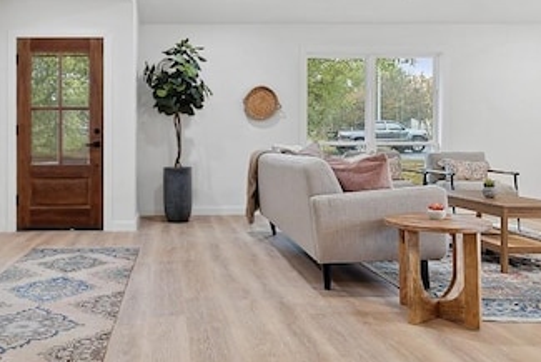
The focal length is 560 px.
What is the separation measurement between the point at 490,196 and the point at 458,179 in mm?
1693

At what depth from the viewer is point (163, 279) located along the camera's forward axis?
3.80 metres

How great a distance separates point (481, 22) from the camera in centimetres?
754

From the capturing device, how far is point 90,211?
556 cm

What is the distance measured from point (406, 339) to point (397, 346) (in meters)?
0.12

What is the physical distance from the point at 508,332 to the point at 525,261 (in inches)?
76.1

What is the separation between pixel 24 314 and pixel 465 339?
2229 millimetres

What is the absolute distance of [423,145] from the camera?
302 inches

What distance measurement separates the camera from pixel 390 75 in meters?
7.50

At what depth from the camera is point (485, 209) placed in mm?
4509

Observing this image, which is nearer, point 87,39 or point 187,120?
point 87,39

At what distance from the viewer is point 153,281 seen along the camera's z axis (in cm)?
374

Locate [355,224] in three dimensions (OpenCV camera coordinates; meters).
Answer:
(0.50, 0.25, 3.61)

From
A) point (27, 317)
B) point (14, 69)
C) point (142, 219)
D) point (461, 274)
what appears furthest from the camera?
point (142, 219)

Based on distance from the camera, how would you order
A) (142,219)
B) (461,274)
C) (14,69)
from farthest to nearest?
(142,219)
(14,69)
(461,274)

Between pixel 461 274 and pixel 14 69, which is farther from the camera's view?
pixel 14 69

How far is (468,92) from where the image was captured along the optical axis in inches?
299

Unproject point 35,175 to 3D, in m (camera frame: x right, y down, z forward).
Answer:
(-2.40, -0.04, 5.44)

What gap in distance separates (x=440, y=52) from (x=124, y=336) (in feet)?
19.9

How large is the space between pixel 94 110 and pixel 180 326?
324 centimetres

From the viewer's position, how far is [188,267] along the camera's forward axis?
13.7 ft

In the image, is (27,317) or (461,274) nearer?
(27,317)

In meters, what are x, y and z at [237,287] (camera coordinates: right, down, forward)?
(-0.23, 0.68, 3.67)
